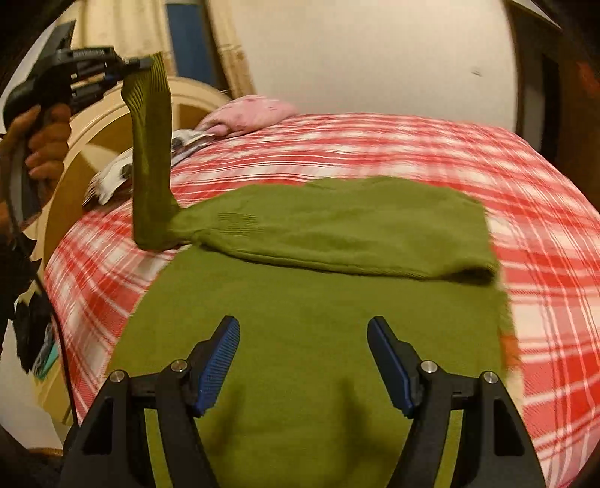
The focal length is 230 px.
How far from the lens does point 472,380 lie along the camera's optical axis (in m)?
0.061

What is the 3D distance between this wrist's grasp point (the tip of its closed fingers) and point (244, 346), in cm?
7.9

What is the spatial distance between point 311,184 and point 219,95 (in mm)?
1422

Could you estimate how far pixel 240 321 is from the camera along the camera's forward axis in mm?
197

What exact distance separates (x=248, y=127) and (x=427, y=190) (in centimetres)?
96.2

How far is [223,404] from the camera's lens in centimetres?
14.0

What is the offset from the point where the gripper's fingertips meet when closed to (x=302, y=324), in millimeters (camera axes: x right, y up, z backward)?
(0, -19, -60)

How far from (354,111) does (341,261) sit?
1804 mm

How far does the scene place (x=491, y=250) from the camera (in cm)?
18.1

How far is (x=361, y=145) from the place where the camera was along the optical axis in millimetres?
555

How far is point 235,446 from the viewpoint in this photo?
0.113m

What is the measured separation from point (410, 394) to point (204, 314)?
0.197m

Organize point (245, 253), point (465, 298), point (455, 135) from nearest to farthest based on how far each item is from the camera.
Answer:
point (465, 298) < point (245, 253) < point (455, 135)

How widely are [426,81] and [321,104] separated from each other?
3.005 ft

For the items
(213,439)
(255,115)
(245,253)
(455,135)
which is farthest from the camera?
(255,115)

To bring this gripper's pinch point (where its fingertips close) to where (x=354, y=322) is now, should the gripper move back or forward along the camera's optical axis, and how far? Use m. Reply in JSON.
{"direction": "forward", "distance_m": 0.052}

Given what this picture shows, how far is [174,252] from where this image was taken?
1.021 feet

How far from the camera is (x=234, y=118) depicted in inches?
37.81

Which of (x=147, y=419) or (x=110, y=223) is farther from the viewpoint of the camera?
(x=110, y=223)

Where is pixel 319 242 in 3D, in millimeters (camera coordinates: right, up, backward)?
(20, 18, -253)

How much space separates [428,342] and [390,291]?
6.0 cm

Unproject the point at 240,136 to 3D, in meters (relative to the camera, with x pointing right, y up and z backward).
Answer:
(-0.273, 0.549, -0.909)

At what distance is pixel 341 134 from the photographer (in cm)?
66.9

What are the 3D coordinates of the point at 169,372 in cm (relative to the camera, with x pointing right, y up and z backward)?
(-4.7, -4.1, -6.5)

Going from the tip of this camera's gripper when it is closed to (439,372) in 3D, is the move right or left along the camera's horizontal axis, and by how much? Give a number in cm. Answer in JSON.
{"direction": "right", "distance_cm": 4.8}

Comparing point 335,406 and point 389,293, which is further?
point 389,293

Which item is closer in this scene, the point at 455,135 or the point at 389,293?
the point at 389,293
